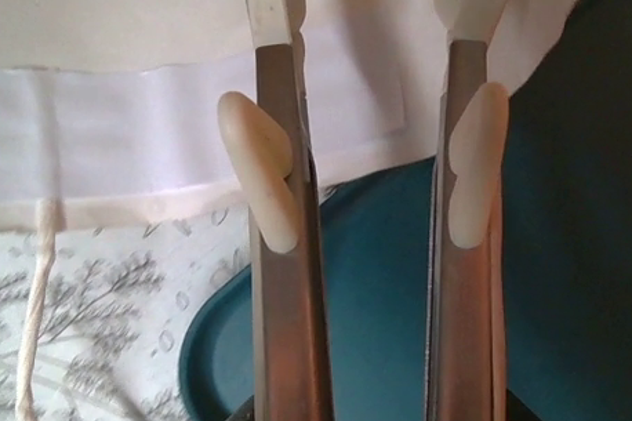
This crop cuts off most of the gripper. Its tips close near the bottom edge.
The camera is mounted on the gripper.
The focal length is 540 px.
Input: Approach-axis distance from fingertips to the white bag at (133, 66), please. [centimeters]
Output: approximately 12 centimeters
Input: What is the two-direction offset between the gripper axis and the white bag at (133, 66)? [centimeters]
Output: left 8 centimeters and up 4 centimeters
